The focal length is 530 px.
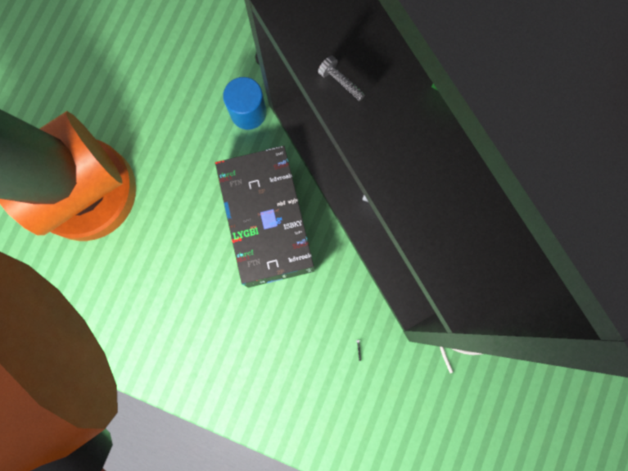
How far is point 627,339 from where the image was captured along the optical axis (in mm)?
193

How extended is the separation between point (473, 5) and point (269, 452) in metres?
0.617

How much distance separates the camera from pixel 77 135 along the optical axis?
2.018 ft

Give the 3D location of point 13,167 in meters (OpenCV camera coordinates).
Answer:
(-0.267, -0.060, 0.470)

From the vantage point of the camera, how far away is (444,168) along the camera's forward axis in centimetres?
47.1

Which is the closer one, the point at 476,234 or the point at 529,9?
the point at 529,9

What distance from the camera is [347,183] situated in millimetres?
734

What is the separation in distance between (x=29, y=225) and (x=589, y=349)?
61.1 centimetres

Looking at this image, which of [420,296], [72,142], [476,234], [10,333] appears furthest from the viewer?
[420,296]

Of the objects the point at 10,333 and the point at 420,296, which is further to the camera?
the point at 420,296

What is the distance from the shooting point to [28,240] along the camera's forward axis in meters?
0.743

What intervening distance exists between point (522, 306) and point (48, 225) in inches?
21.55

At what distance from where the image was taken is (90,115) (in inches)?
30.44

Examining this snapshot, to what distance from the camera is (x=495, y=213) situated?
1.519ft

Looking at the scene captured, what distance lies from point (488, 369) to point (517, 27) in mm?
575

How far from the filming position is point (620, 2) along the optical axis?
21.6 centimetres

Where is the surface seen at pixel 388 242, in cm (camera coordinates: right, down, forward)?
(10.1, 0.9, 71.9)

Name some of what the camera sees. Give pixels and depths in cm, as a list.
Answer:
- bolt (339, 77): 47.3 cm
- cylinder (245, 102): 70.9 cm
- box (264, 217): 67.7 cm
